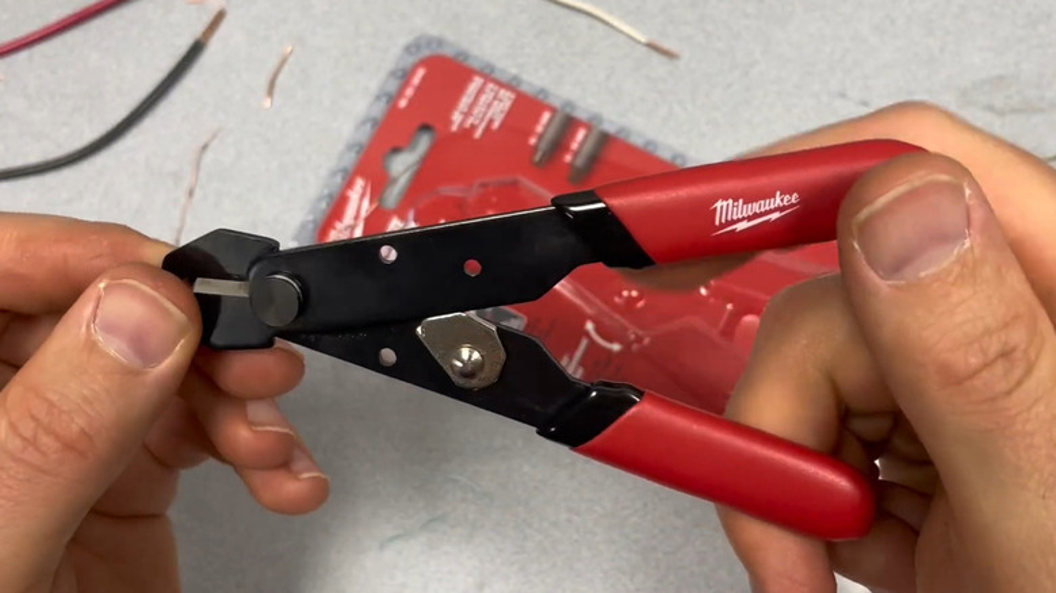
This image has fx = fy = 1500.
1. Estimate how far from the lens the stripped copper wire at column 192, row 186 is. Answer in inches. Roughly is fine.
Maybe 16 in.
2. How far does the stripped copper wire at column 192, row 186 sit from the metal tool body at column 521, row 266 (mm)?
I get 155 mm.
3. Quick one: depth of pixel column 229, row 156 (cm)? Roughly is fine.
Estimated at 40 cm.
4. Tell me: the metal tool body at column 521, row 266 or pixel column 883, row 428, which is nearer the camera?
It looks like the metal tool body at column 521, row 266 is nearer.
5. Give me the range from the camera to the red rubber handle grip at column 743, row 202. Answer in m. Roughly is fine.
Roughly 0.27 m from the viewpoint.
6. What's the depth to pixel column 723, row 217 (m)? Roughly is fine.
Around 0.27 m.
